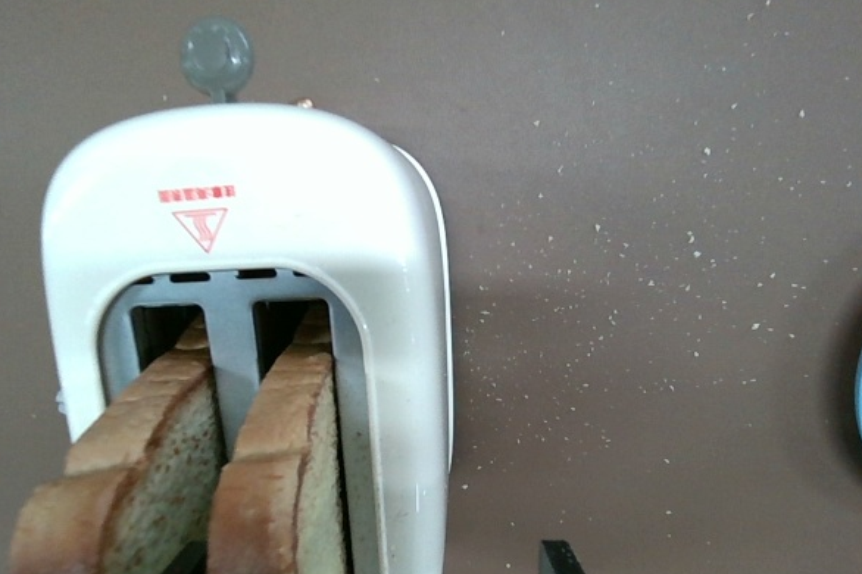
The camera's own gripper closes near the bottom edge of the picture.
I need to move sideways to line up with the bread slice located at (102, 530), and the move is 61 mm to the left.
